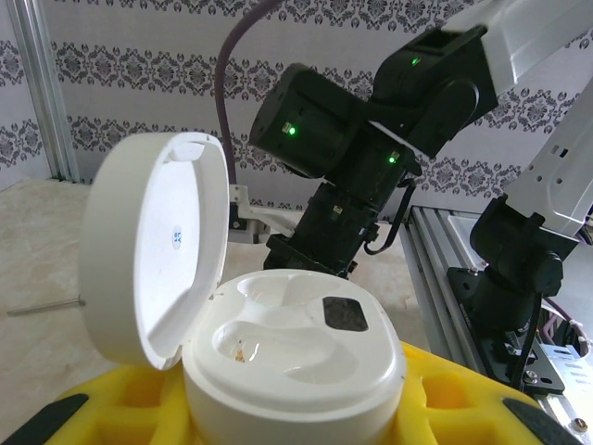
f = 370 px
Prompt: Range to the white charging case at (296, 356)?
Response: approx. 6.3 centimetres

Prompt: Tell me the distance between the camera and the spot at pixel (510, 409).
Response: approx. 5.9 centimetres

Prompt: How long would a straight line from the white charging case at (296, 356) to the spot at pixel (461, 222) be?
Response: approx. 68.7 centimetres

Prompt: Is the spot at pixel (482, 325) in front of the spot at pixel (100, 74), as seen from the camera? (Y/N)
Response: Y

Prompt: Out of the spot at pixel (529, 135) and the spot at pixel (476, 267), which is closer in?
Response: the spot at pixel (476, 267)

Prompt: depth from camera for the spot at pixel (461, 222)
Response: approx. 67.3 centimetres

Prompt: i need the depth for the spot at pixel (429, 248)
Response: approx. 58.8 centimetres

